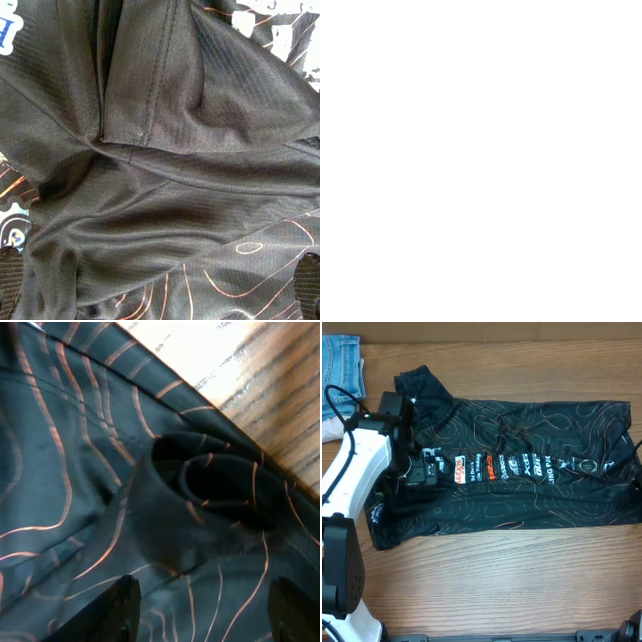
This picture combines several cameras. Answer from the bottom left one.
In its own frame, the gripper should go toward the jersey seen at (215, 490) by 0 inches right and 1 inch up.
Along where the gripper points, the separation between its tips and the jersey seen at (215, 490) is 1 inch.
